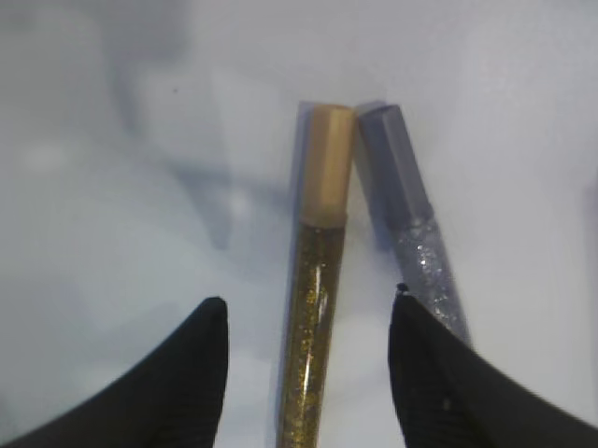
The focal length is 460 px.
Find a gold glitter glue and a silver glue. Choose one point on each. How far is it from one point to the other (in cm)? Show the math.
Gold glitter glue: at (318, 279), depth: about 13.2 cm
Silver glue: at (403, 201), depth: about 12.5 cm
Difference in the image plane: about 3.2 cm
Depth difference = 13.2 - 12.5 = 0.7 cm
Total distance = sqrt(difference in the image plane^2 + depth difference^2) = sqrt(3.2^2 + 0.7^2) = 3.3 cm
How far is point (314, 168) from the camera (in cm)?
12.4
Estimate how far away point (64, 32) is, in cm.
12.2
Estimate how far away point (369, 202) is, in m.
0.135
